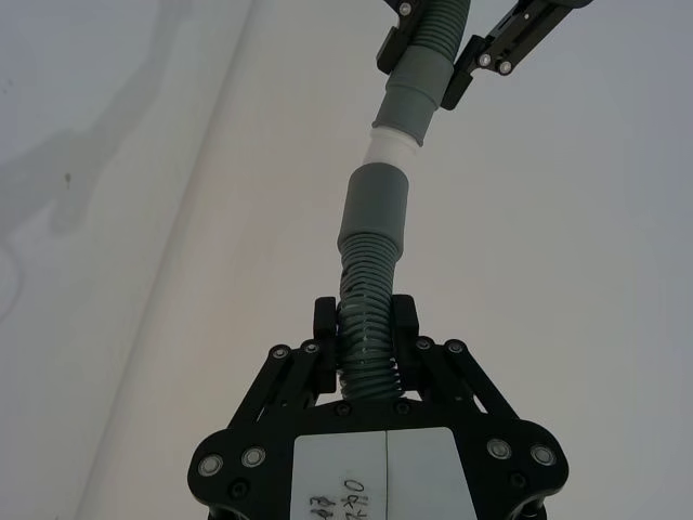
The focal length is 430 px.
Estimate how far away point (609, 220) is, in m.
0.45
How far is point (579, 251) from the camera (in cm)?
44.8
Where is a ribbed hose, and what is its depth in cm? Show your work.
Pixel: (369, 255)
Endpoints: (339, 316), (389, 315)
Apparent span = √((389 − 339)² + (316 − 315)²) = 50 px
Real span ≈ 1.9 cm
Depth = focal length × real span / apparent span = 430 × 1.9 / 50 = 16.3 cm
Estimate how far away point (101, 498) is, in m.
0.34
